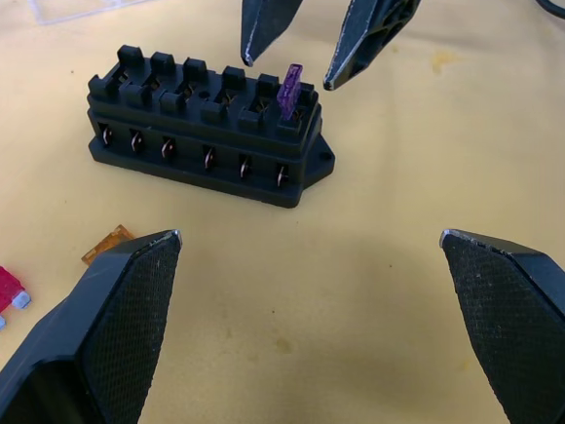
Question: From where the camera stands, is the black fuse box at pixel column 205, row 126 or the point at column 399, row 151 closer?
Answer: black fuse box at pixel column 205, row 126

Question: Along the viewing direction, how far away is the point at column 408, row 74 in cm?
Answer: 22.1

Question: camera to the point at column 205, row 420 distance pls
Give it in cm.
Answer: 11.6

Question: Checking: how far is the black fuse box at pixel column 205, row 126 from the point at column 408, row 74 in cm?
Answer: 13.1

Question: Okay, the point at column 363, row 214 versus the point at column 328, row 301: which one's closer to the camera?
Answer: point at column 328, row 301

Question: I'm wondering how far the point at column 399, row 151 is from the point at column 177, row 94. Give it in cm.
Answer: 10.6

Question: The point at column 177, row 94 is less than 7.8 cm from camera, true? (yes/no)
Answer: no

